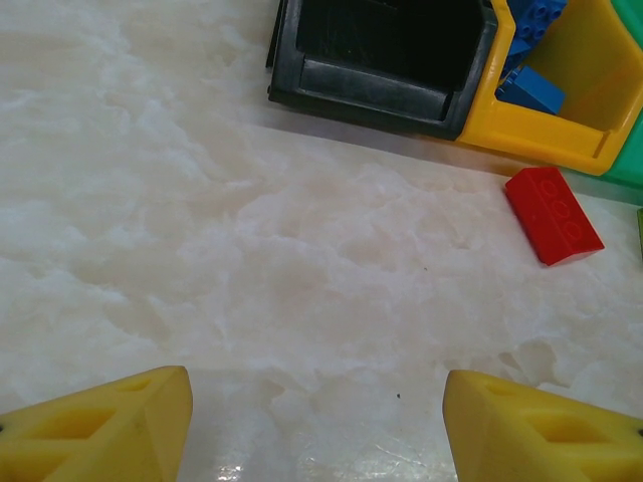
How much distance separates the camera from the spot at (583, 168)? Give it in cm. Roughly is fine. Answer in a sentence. The camera sees the spot at (583, 168) at a depth of 27 centimetres.
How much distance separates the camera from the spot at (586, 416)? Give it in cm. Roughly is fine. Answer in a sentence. The camera sees the spot at (586, 416) at a depth of 7 centimetres.
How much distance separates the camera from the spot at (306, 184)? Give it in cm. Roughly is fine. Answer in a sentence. The camera sees the spot at (306, 184) at a depth of 23 centimetres.
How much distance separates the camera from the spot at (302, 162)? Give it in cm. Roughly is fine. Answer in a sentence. The camera sees the spot at (302, 162) at a depth of 24 centimetres.
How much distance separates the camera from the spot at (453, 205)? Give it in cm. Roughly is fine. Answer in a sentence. The camera sees the spot at (453, 205) at a depth of 26 centimetres.
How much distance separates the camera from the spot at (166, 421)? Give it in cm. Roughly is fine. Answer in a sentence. The camera sees the spot at (166, 421) at a depth of 8 centimetres.
